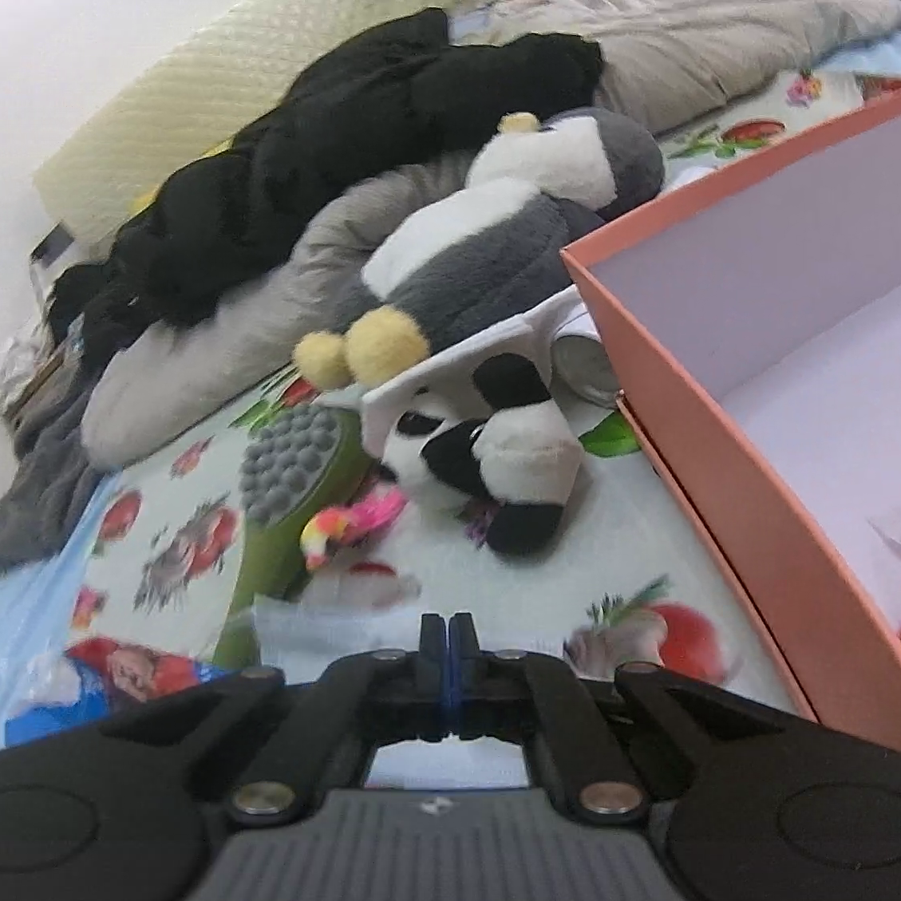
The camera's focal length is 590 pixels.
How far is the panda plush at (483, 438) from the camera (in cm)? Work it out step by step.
Physical span ≈ 9.5 cm
Opposite edges: (416, 398), (571, 492)
Span in the image = √((571 - 416)² + (492 - 398)²) = 181 px
Distance from the camera = focal length × physical span / span in the image = 590 × 9.5 / 181 = 31.0 cm
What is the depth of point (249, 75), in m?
1.382
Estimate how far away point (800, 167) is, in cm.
21.2
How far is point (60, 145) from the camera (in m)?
1.400
